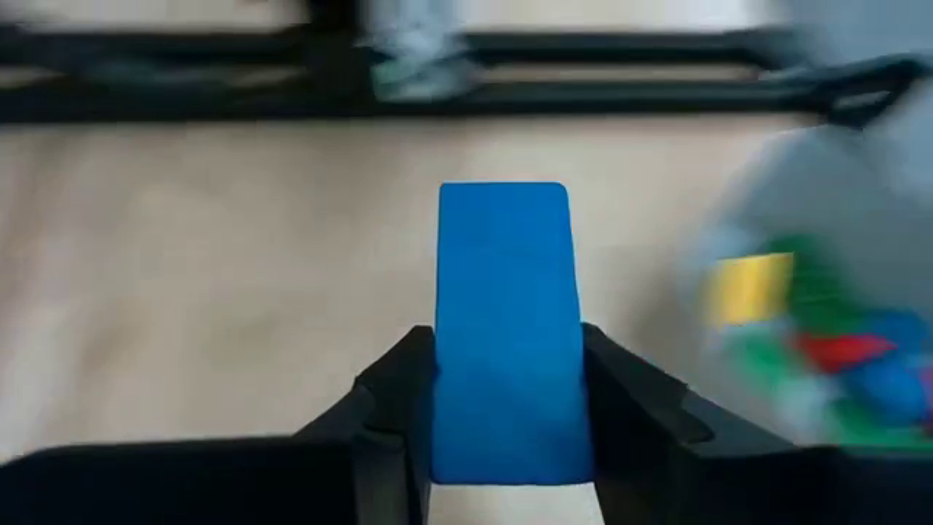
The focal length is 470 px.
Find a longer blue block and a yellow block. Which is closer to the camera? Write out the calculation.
Longer blue block: pixel (510, 385), depth ~ 8.9 cm
Yellow block: pixel (750, 283), depth ~ 27.3 cm
Depths: 8.9 < 27.3
Closer: longer blue block
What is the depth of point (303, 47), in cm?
28.2
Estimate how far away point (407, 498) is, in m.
0.064
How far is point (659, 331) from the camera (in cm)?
26.7
